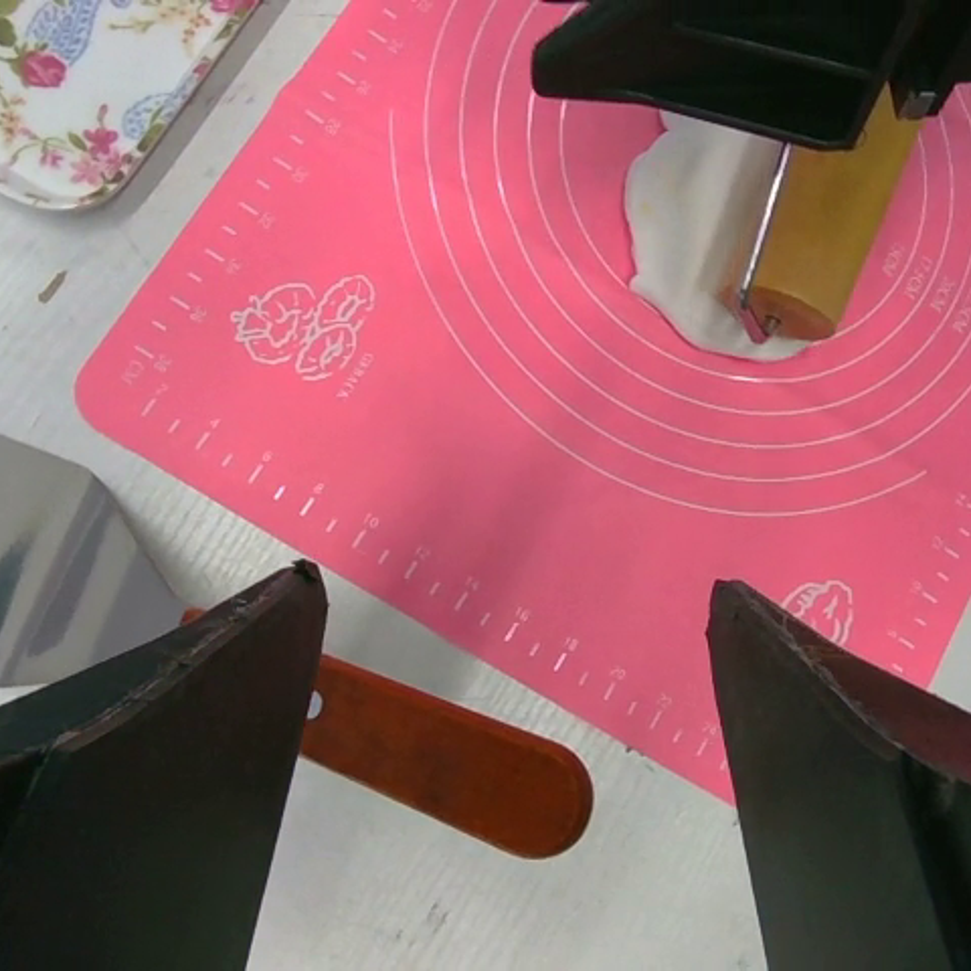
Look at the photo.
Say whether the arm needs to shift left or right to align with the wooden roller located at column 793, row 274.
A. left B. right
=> B
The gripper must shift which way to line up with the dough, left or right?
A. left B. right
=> B
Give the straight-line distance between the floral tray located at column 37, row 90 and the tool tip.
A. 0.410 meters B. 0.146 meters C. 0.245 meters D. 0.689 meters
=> C
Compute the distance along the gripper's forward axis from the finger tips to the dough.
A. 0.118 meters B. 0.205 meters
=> B
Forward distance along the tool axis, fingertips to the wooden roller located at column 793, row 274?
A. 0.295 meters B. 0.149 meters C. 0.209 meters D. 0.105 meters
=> B
